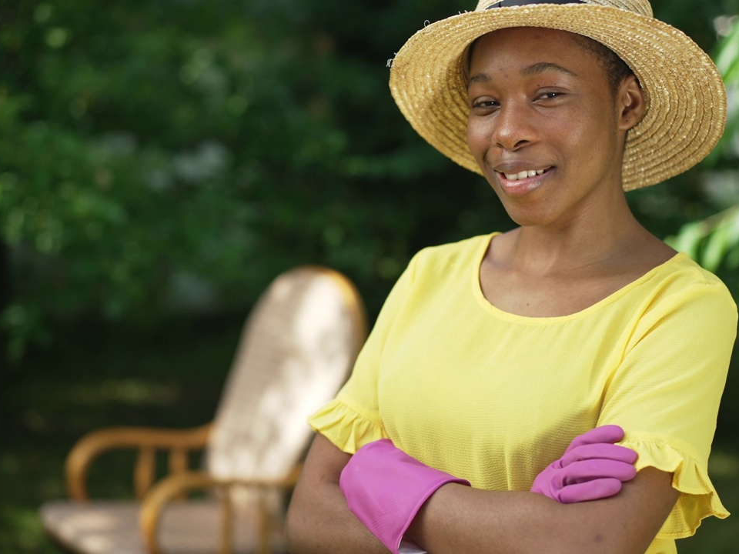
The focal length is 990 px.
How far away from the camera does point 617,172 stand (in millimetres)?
1755

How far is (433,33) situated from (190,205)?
147 inches

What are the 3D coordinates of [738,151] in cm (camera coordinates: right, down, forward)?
(226, -76, 602)

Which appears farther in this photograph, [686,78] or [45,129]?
[45,129]

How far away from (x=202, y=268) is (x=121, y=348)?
4673mm

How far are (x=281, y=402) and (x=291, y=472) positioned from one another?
406 millimetres

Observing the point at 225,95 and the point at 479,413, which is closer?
the point at 479,413

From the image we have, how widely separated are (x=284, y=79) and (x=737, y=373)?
4.11 m

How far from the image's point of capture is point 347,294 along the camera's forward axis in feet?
12.7

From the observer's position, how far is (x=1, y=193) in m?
4.49

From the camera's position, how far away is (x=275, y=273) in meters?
6.03

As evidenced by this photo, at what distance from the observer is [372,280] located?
610 cm

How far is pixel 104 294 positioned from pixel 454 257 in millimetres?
5658

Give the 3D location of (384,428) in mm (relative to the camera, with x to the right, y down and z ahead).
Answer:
(28, 279, 1824)

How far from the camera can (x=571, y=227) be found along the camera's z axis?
5.72ft

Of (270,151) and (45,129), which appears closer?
(45,129)

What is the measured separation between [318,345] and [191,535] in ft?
2.81

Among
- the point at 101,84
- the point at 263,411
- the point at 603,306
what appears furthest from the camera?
the point at 101,84

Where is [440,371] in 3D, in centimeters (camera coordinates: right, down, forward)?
(12, 16, 171)

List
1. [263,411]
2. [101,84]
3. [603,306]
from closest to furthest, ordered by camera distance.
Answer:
[603,306]
[263,411]
[101,84]

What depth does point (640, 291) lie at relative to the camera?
1.60 meters

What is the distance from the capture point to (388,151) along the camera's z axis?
6.00m

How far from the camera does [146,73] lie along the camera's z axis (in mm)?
5568
